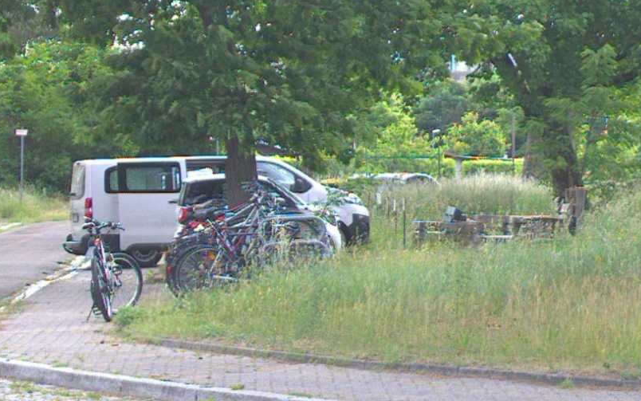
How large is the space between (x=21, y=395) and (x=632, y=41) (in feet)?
149

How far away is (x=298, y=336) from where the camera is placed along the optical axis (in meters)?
22.0

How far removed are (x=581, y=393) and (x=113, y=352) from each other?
5601mm

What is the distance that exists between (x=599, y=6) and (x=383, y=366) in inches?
1556

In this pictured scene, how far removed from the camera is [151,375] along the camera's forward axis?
20.0m

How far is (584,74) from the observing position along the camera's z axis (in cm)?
6040

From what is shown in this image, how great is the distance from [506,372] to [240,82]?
709 inches

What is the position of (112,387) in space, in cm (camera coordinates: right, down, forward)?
(-152, 135, 1999)

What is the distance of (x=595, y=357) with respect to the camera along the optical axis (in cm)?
1928

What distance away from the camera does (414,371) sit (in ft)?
65.1

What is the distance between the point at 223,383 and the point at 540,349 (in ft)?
7.82

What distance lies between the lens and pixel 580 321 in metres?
22.4

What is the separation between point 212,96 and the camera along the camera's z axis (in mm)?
38235

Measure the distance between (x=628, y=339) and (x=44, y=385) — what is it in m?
4.34

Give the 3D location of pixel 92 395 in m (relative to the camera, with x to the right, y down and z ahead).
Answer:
(-1.62, 1.39, 19.53)

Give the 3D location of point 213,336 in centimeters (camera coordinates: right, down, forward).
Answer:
(-89, 113, 2275)

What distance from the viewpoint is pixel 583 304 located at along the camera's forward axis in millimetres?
22841

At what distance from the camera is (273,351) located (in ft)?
70.6
